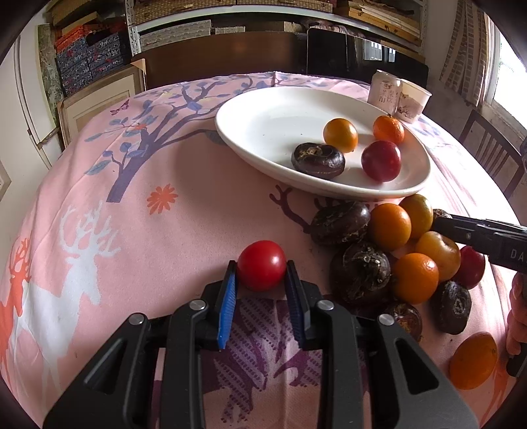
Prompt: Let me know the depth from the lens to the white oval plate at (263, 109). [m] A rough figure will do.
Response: About 0.26 m.

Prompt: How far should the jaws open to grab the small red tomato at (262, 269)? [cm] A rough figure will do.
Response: 3 cm, roughly.

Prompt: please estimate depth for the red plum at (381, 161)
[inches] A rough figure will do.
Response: Around 6 in.

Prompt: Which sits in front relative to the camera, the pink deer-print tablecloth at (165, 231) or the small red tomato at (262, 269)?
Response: Pretty sure it's the small red tomato.

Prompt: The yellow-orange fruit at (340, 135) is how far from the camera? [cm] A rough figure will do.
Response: Approximately 18 cm.

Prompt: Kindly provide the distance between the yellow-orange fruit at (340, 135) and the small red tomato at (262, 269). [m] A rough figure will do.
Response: I'd say 0.15 m.

